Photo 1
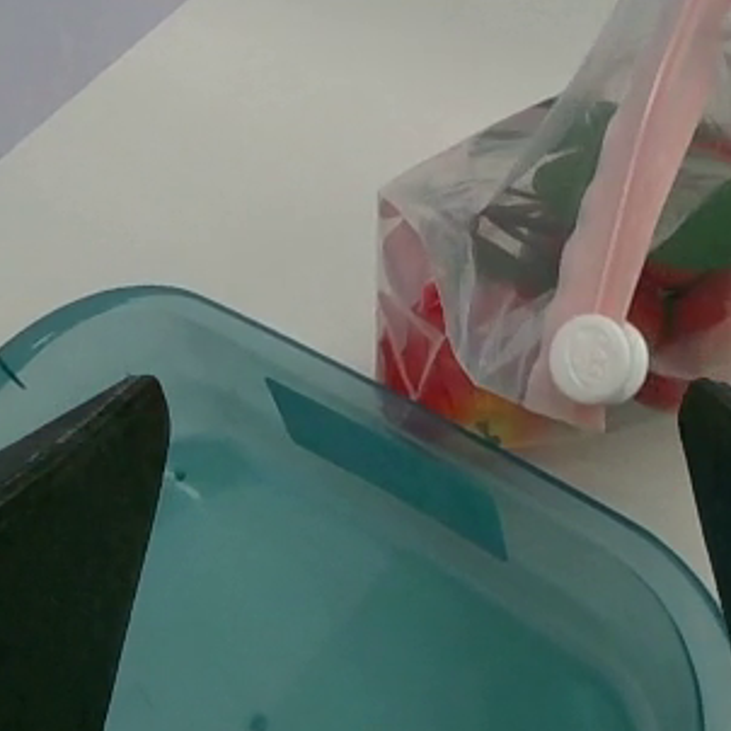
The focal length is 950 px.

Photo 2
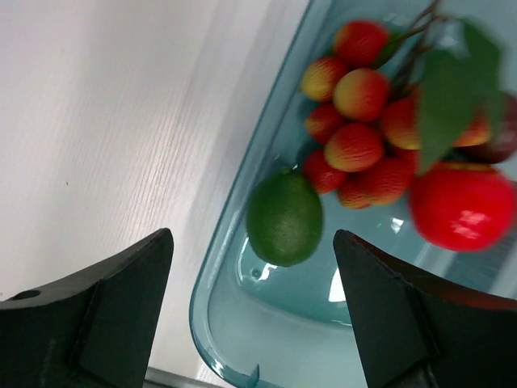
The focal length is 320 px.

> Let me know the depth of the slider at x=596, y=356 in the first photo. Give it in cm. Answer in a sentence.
The depth of the slider at x=596, y=356 in the first photo is 18.4 cm.
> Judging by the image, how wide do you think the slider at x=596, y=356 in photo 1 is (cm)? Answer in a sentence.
The slider at x=596, y=356 in photo 1 is roughly 1.9 cm across.
